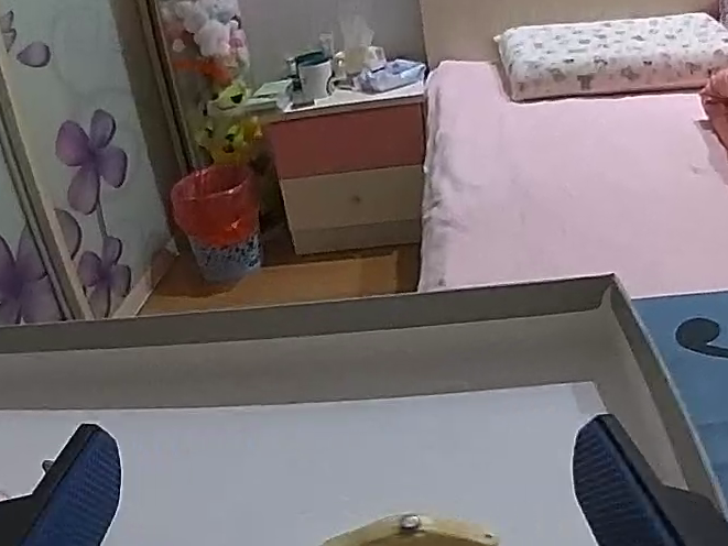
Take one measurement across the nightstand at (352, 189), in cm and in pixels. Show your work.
True span ~ 45.9 cm
Endpoints: (342, 90), (359, 246)
Apparent span = sqrt((359 - 342)**2 + (246 - 90)**2) = 157 px
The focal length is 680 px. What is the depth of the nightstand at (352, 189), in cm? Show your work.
Depth = focal length * true span / apparent span = 680 * 45.9 / 157 = 198.8 cm
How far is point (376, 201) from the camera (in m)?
1.939
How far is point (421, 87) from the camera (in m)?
1.833
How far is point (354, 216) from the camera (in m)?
1.973
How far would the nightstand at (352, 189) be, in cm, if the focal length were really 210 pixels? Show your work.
Depth = focal length * true span / apparent span = 210 * 45.9 / 157 = 61.4 cm
